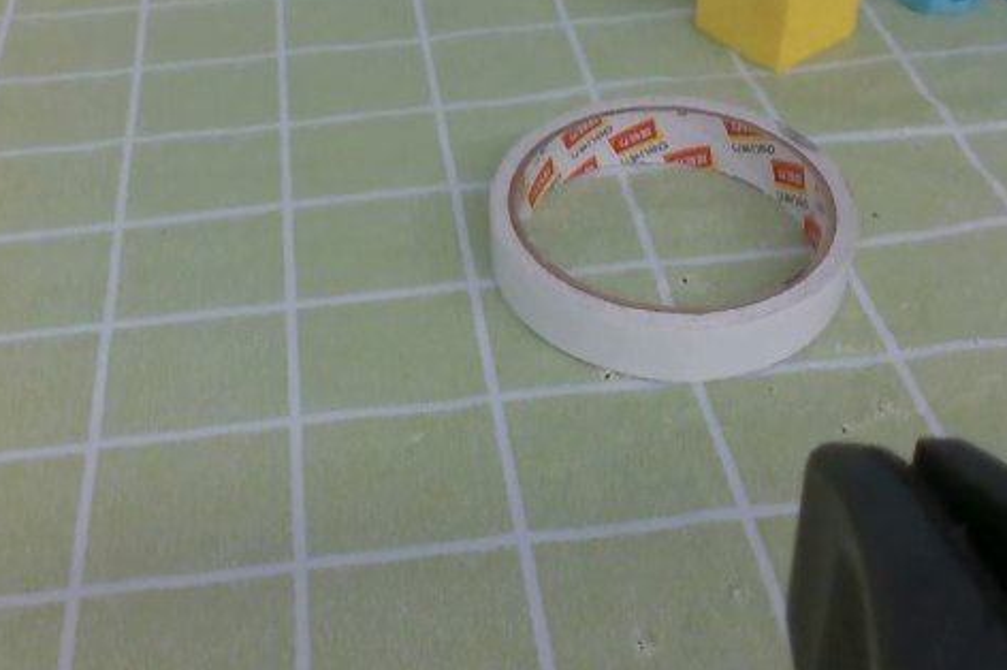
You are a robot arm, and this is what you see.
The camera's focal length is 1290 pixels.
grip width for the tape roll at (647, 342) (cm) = 9
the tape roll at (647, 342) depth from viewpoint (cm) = 31
